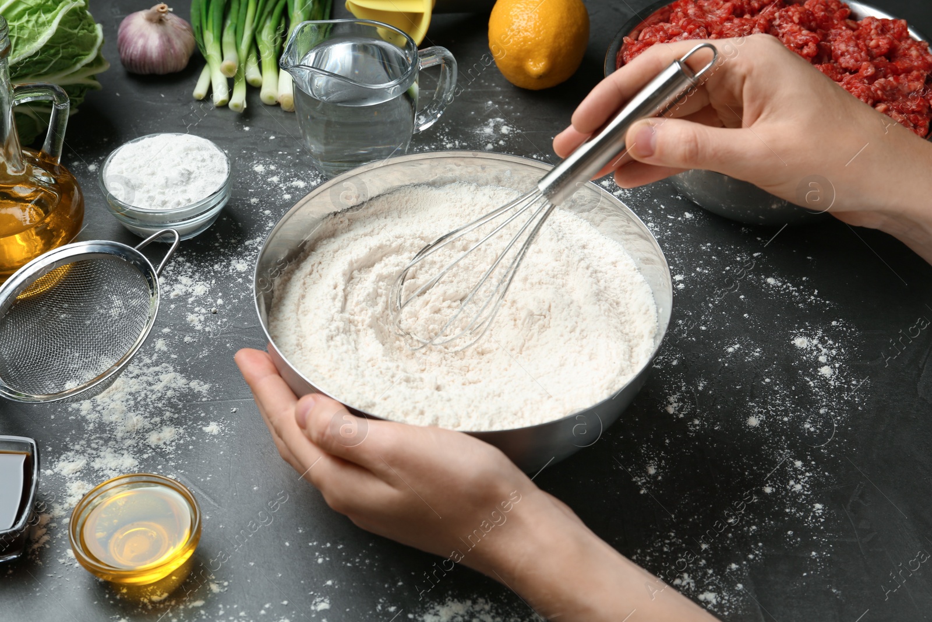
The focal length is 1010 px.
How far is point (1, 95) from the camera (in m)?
0.586
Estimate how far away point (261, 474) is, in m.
0.563
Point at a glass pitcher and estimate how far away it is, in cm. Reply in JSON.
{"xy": [361, 90], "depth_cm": 66.7}
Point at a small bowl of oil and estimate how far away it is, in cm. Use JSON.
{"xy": [135, 529], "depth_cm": 52.1}
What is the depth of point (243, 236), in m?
0.672
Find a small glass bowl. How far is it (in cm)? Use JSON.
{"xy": [168, 217], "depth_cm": 63.4}
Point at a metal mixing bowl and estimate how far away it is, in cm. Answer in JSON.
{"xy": [484, 174], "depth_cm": 63.4}
